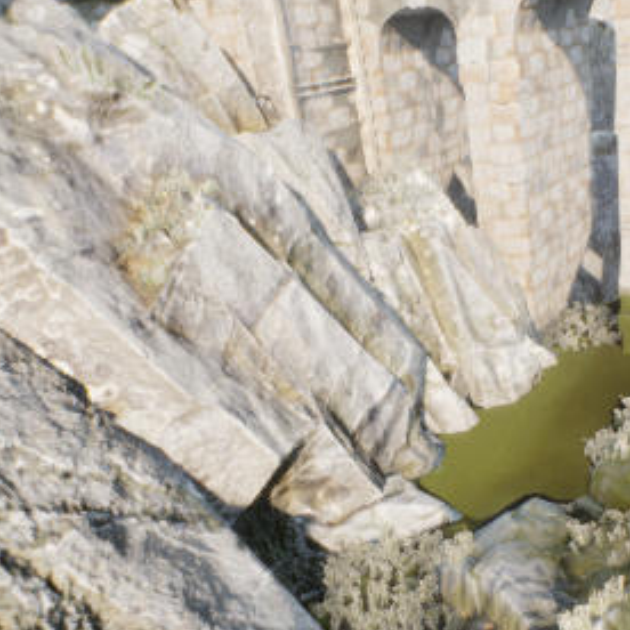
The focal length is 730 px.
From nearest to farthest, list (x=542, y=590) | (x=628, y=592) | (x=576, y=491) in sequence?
(x=628, y=592)
(x=542, y=590)
(x=576, y=491)

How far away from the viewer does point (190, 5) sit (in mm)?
14844

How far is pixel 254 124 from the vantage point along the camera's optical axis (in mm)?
13580

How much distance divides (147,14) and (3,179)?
5654mm

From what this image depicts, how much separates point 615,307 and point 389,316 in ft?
23.4

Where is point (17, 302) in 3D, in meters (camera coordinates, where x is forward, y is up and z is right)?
(8.78, 0.09, -3.24)

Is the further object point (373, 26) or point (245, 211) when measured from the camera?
point (373, 26)

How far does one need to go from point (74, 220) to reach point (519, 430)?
769cm

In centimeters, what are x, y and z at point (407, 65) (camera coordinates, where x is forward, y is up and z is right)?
(1630, 533, 210)

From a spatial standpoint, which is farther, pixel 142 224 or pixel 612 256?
pixel 612 256

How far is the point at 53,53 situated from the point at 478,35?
7.57 m

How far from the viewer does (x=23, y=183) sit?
920cm

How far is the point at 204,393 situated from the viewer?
9086mm

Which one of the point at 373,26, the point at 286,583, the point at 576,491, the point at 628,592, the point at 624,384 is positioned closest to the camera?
the point at 628,592

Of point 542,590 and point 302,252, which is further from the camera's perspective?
point 302,252

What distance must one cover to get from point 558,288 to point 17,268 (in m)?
11.4

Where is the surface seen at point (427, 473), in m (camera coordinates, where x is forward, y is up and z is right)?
(11.61, -2.61, 1.87)

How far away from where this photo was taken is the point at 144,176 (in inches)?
405

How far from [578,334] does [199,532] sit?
9.96 meters

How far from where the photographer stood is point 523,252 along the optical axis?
48.5 feet

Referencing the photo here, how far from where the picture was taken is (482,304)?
13.7m

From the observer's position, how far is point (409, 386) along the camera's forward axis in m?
11.8

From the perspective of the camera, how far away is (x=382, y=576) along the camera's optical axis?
938 cm
